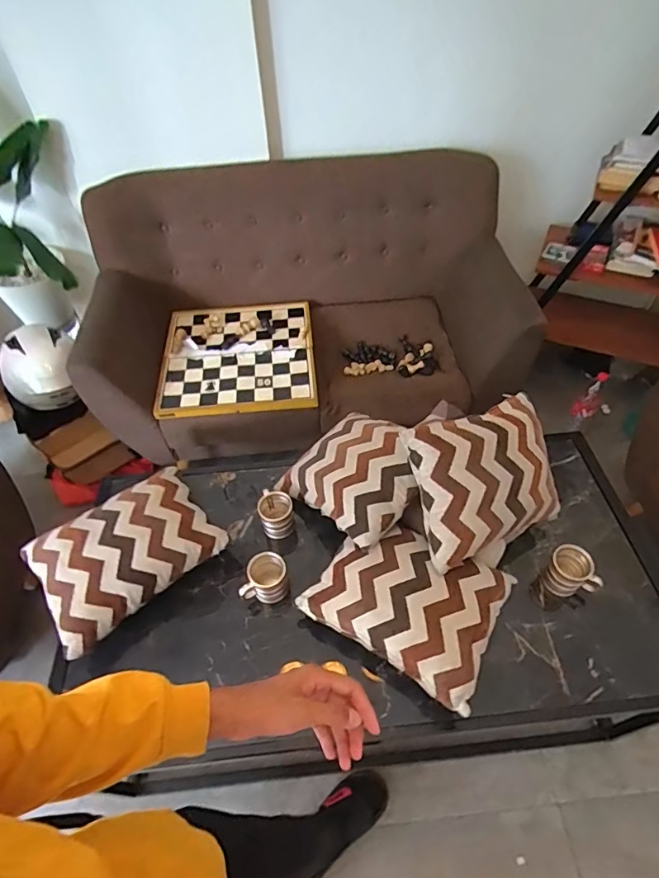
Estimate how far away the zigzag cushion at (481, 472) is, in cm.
93.0
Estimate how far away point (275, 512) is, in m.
1.046
